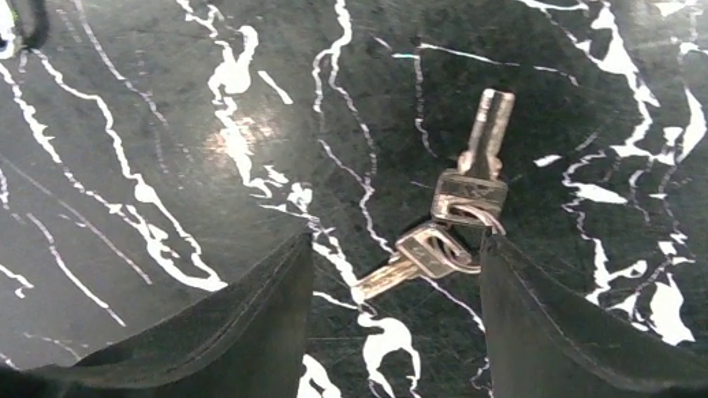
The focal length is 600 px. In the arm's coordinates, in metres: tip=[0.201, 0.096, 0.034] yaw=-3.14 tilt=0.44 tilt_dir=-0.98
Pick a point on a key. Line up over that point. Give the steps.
Key: pixel (472, 189)
Where the gripper would land: (394, 194)
Offset right in the image: about 0.022 m
Offset up in the image: about 0.006 m
Image right, in the arm's axes = (cos(yaw), sin(yaw)) = (cos(-3.14), sin(-3.14)) = (-1.000, -0.002)
Image up, in the arm's axes = (-sin(yaw), cos(yaw)) = (0.002, -1.000)
Move = offset right * image right + offset up * image up = 0.022 * (-1.000, -0.002) + 0.006 * (0.002, -1.000) = (-0.022, -0.006) m
New position = tip + move = (0.201, 0.096) + (-0.022, -0.006) = (0.179, 0.090) m
Length of the move = sqrt((-0.022)^2 + (-0.006)^2) = 0.023 m
Lined up before the move (within 0.02 m)? 0.023 >= 0.02, so no
